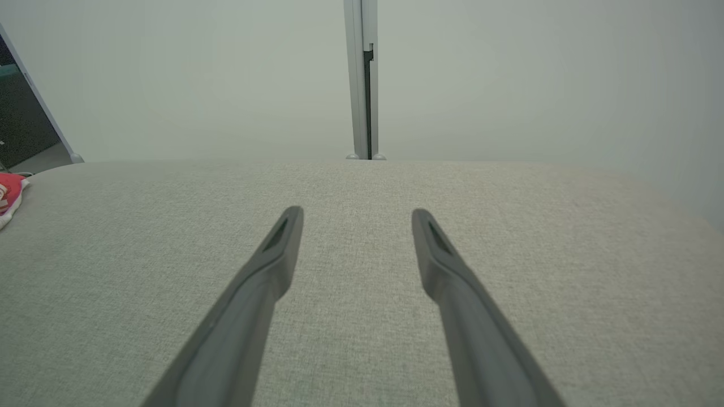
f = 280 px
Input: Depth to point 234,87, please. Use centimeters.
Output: 68.9 cm
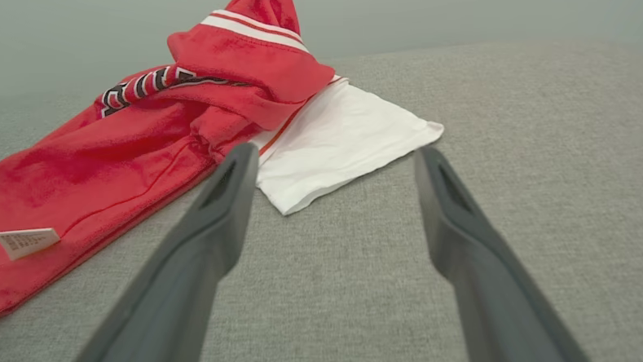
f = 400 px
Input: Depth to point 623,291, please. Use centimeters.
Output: 18.6 cm
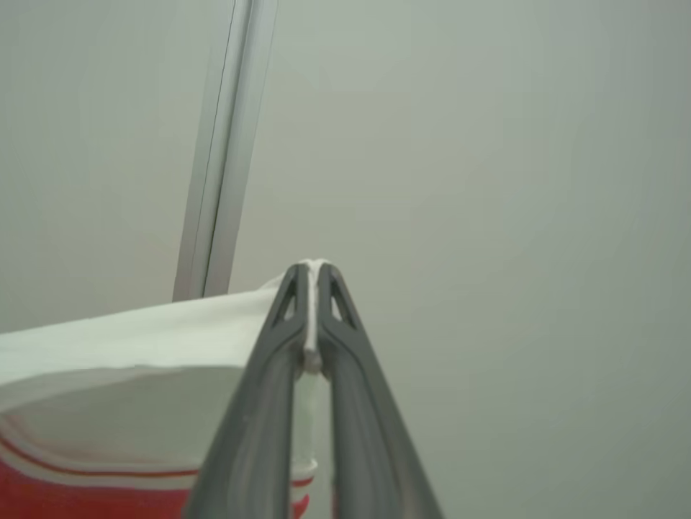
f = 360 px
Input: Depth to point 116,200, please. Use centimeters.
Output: 42.2 cm
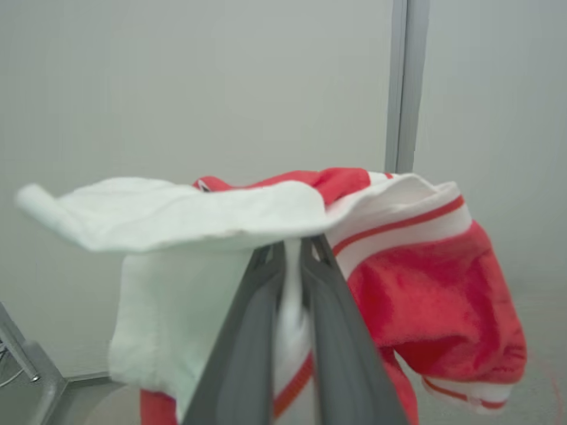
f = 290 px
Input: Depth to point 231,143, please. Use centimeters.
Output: 48.2 cm
